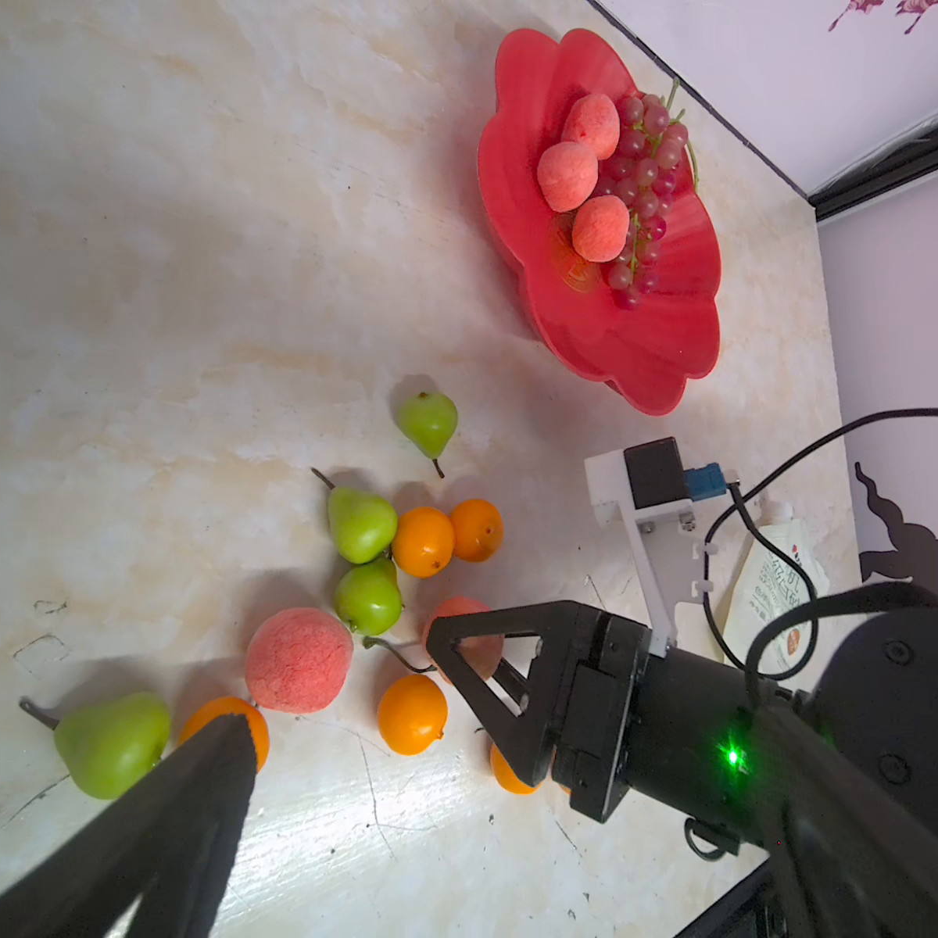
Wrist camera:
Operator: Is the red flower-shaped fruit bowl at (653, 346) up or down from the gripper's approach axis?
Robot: down
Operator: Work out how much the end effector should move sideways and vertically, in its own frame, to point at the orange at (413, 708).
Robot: 1.4 inches left / 4.7 inches down
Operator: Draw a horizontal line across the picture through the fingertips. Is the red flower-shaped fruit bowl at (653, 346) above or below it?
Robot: above
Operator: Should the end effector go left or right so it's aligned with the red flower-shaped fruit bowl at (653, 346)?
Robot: right
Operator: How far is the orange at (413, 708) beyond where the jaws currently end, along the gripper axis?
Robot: 4.1 inches
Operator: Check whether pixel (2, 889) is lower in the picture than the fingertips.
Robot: yes
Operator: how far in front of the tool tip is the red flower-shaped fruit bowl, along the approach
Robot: 13.4 inches
